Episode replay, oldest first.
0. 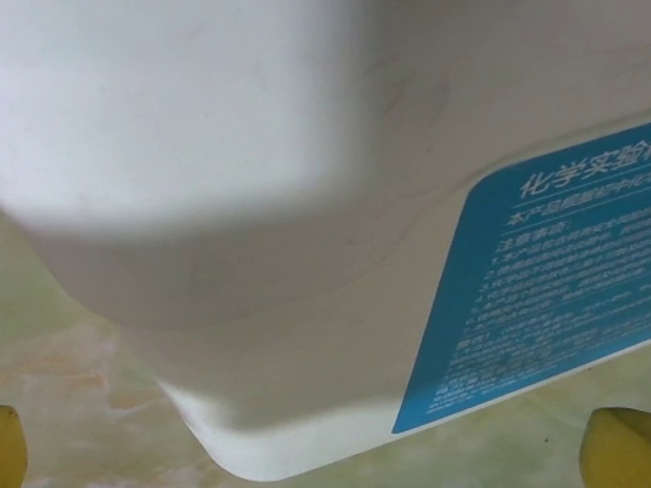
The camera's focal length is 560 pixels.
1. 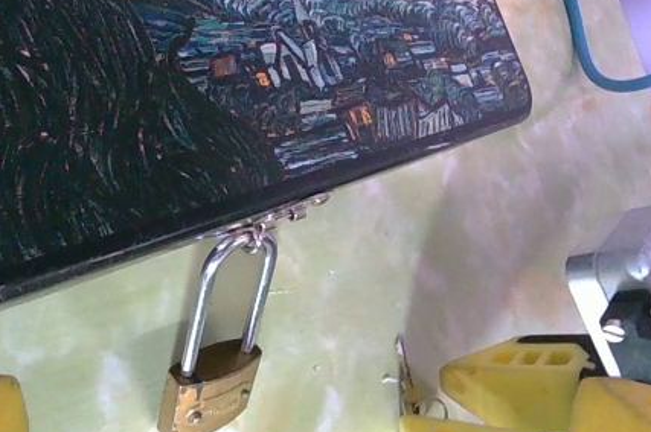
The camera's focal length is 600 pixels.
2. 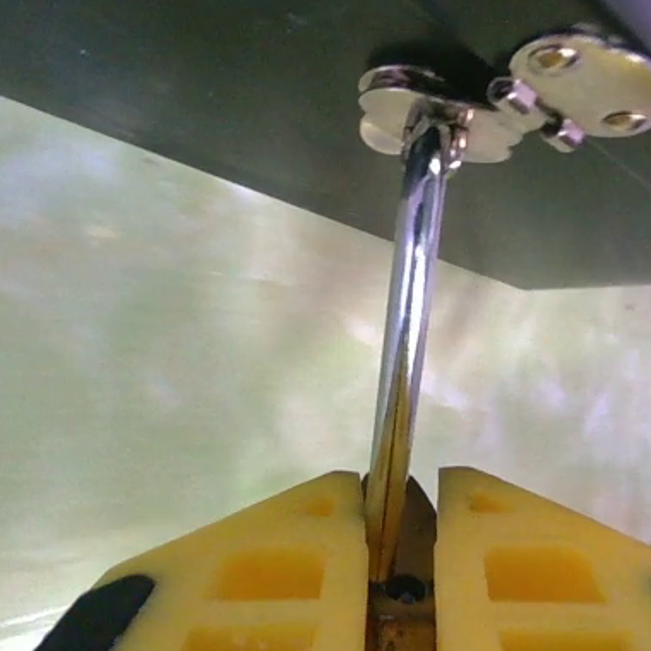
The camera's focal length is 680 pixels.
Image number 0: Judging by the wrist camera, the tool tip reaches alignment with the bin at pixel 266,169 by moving up.
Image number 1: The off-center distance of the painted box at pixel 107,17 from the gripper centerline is 3.6 centimeters to the left.
